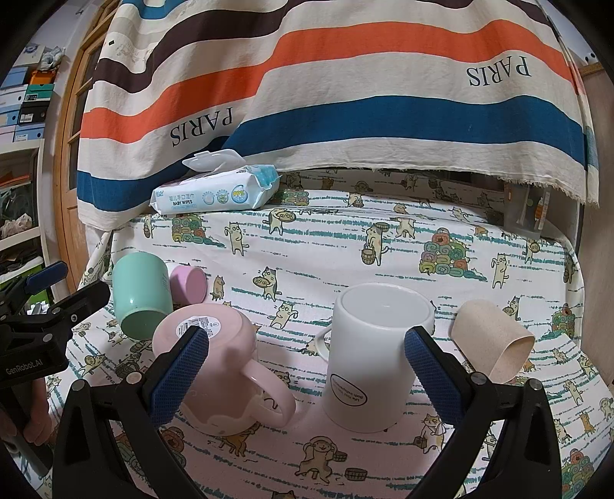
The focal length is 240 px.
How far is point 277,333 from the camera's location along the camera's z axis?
0.993 feet

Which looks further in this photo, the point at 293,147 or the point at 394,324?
the point at 293,147

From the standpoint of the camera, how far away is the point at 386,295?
173 millimetres

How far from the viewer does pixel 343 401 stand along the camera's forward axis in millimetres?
161

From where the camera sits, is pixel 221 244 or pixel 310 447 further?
pixel 221 244

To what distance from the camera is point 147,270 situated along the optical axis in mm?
254

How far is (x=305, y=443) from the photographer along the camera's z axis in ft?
0.489

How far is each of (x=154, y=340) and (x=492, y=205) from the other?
0.571 m

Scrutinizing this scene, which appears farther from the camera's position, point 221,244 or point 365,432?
point 221,244

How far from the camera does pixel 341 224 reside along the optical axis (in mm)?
301

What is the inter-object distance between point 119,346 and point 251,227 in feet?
0.856

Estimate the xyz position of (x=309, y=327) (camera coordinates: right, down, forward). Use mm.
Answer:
(4, 95, 320)

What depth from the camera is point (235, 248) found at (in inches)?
13.72

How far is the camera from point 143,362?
0.214 meters

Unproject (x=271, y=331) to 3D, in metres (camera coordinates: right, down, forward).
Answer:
(-0.049, 0.098, 0.308)

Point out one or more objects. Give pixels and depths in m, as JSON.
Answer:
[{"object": "pink mug", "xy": [215, 364], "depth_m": 0.129}, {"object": "small purple cup", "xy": [188, 284], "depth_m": 0.330}, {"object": "white mug", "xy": [378, 357], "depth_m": 0.136}, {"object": "beige cup", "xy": [492, 341], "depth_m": 0.184}]

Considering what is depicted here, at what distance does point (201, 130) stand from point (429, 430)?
51.2cm

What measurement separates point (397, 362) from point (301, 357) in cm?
14.9
